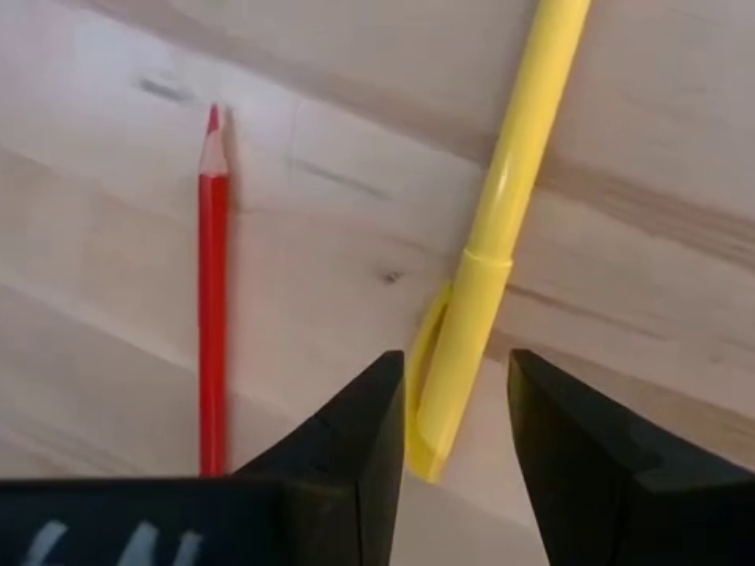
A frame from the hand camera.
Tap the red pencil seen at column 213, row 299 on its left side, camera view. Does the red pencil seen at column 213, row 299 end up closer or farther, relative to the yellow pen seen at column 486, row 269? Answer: closer
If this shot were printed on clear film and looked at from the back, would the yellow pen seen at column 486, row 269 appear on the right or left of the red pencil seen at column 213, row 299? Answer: left
